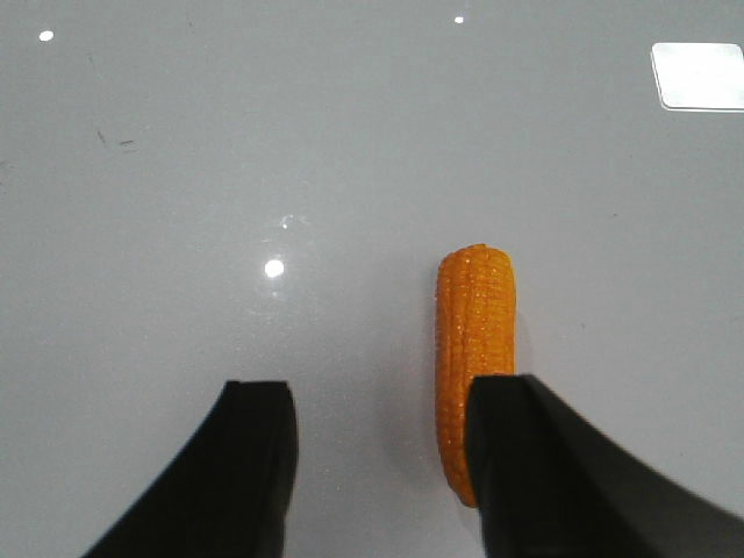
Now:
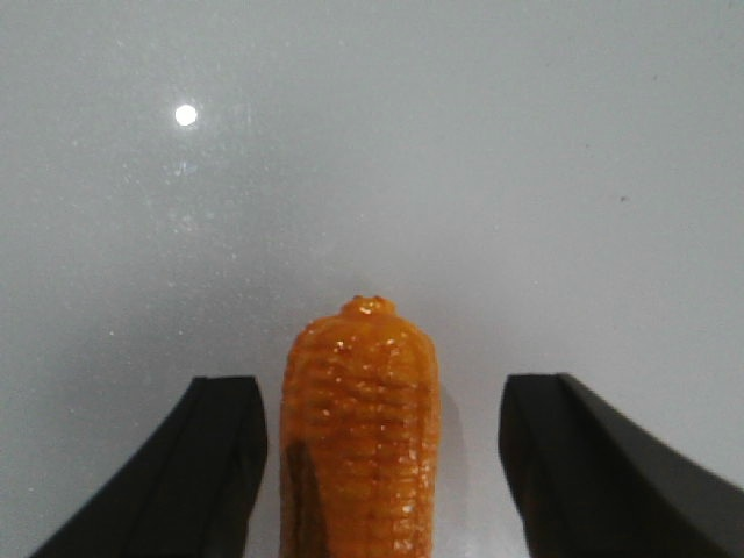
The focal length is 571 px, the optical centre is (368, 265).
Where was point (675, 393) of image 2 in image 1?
[649, 309]
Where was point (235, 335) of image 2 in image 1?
[402, 276]
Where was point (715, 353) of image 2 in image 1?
[671, 291]
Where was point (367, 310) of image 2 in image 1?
[476, 242]
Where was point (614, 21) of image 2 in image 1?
[603, 131]
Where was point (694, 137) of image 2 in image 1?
[653, 185]
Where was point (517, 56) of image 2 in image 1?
[549, 148]
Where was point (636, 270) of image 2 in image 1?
[622, 249]
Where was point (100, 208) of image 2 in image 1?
[333, 218]
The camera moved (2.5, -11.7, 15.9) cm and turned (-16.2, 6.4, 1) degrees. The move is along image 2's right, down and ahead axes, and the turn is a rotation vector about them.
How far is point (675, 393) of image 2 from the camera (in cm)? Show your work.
Same point in image 1: (649, 309)
Lens distortion: small
Without the rotation = (649, 309) rotated by (16.2, -6.4, -1) degrees = (577, 143)
Shift in y = 143 − 393 = -250 px
Pixels from centre = 143 − 265 = -122 px
Depth = (focal length × move down − pixels from centre × move ahead) ÷ shift = (571 × (-11.7) − (-122) × 15.9) ÷ (-250) = (-6680.7 − (-1939.8)) ÷ (-250) = -4740.9 ÷ (-250) = 19.0 cm
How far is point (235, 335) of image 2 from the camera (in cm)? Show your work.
Same point in image 1: (402, 276)
Lens distortion: small
Without the rotation = (402, 276) rotated by (16.2, -6.4, -1) degrees = (337, 111)
Shift in y = 111 − 335 = -224 px
Pixels from centre = 111 − 265 = -154 px
Depth = (focal length × move down − pixels from centre × move ahead) ÷ shift = (571 × (-11.7) − (-154) × 15.9) ÷ (-224) = (-6680.7 − (-2448.6)) ÷ (-224) = -4232.1 ÷ (-224) = 18.9 cm
